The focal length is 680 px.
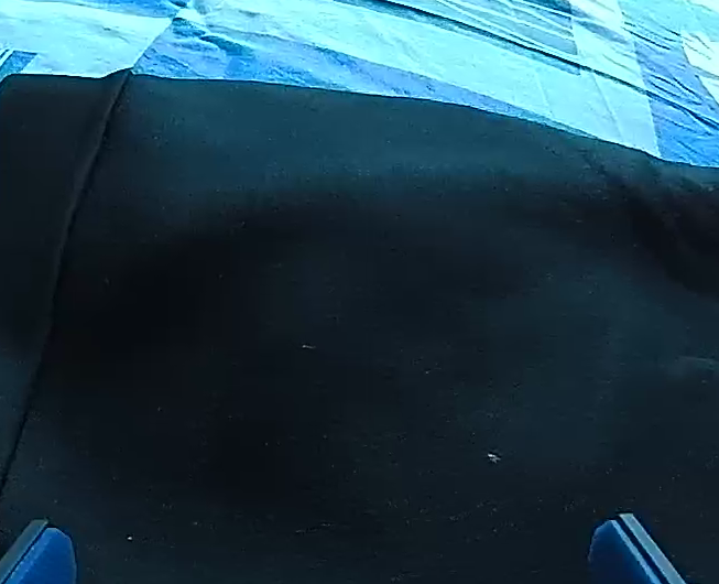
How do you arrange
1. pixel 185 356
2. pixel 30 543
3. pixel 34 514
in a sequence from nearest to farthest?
pixel 30 543, pixel 34 514, pixel 185 356

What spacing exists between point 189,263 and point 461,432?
0.245ft

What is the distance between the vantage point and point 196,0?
27.6 cm

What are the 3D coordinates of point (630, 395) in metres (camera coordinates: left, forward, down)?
(-0.073, 0.171, 0.027)

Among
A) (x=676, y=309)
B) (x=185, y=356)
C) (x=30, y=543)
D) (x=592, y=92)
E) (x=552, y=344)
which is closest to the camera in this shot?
(x=30, y=543)

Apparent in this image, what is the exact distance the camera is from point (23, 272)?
0.153m

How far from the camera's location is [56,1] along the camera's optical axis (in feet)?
0.854

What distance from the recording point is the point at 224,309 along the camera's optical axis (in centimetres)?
15.4

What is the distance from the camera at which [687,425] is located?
0.171 m

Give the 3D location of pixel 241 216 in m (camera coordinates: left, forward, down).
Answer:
(0.029, 0.164, -0.019)

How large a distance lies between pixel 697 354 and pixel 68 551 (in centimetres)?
18.0

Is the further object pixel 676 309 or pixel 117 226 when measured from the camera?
pixel 676 309

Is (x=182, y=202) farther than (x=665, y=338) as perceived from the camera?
No

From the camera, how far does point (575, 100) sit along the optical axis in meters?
0.291

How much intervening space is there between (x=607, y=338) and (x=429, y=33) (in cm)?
17.9

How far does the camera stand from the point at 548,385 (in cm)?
16.5

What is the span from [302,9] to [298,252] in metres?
0.171

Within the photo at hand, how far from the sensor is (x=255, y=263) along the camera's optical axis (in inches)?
6.29

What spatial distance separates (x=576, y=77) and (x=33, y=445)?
0.922ft

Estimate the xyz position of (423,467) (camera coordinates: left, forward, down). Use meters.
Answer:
(-0.014, 0.145, 0.038)

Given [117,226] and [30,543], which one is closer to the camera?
[30,543]

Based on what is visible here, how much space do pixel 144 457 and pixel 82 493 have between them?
0.016m

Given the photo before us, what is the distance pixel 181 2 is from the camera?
274 mm
